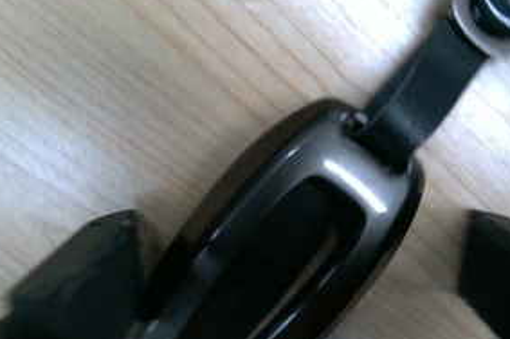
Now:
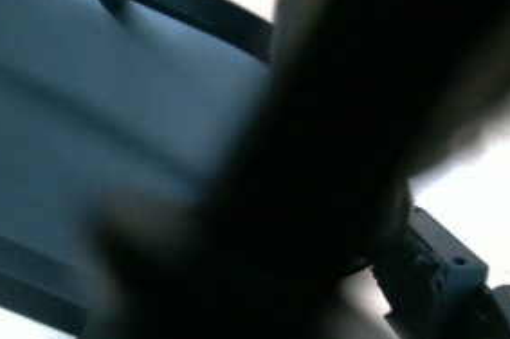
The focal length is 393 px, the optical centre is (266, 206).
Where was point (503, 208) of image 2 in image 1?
out of view
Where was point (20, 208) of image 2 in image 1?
out of view
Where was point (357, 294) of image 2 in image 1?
out of view
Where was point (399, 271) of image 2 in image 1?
on the gripper
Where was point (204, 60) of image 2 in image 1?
out of view
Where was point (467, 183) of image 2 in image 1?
out of view
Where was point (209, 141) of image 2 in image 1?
out of view
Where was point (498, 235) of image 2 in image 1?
out of view
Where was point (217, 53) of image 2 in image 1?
out of view
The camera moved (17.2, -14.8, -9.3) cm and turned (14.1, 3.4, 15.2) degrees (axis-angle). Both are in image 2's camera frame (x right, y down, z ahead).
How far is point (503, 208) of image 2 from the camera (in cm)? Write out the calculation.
Match in image 1: out of view, so can't triangulate
Depth by eye ≈ 20.4 cm
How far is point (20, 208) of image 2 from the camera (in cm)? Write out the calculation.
Match in image 1: out of view, so can't triangulate
Depth by eye ≈ 18.7 cm
